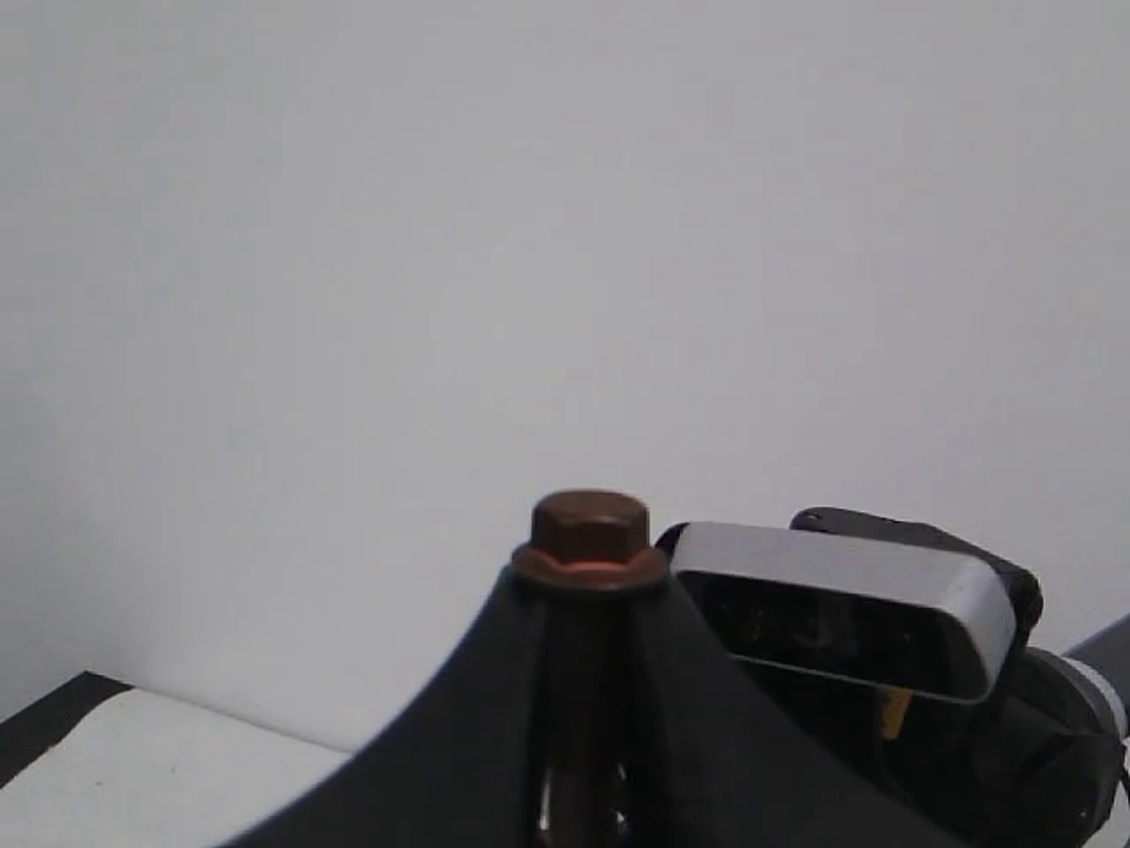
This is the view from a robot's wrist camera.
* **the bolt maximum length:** 0.015 m
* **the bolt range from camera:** 0.108 m
